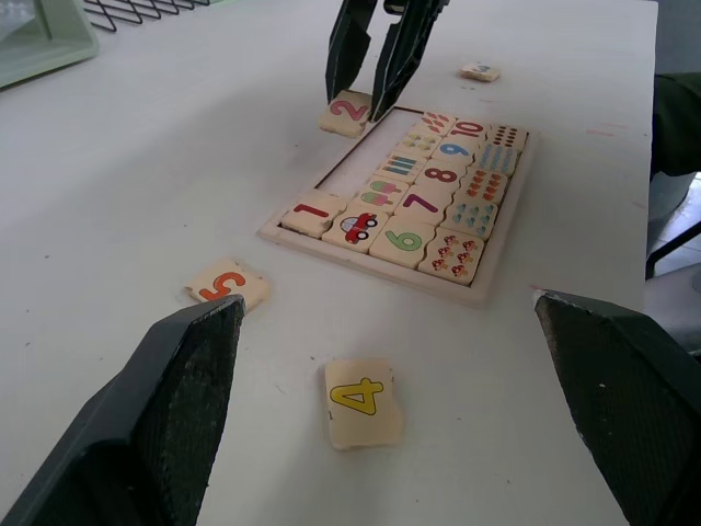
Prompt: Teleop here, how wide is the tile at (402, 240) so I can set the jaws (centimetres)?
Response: 2.6 centimetres

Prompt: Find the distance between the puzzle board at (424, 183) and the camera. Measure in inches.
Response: 11.0 inches

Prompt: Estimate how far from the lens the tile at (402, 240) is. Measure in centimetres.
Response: 23.9 centimetres

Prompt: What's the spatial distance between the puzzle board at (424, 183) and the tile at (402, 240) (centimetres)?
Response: 6.0 centimetres

